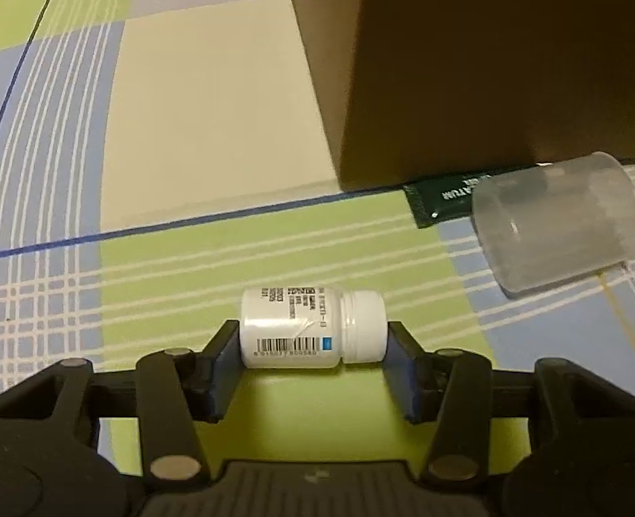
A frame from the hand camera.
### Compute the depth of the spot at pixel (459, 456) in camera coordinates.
About 0.066 metres.

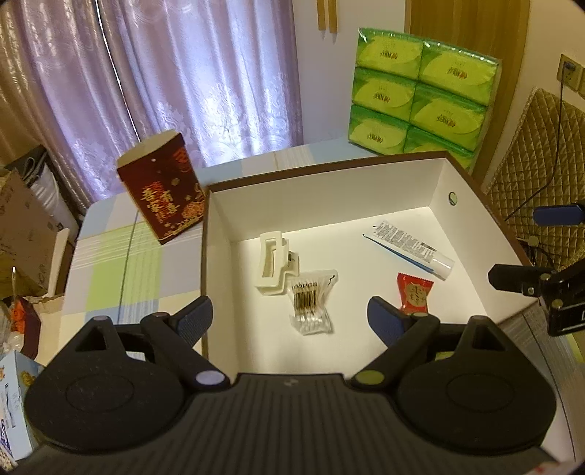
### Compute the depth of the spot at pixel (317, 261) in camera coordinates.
About 0.383 metres.

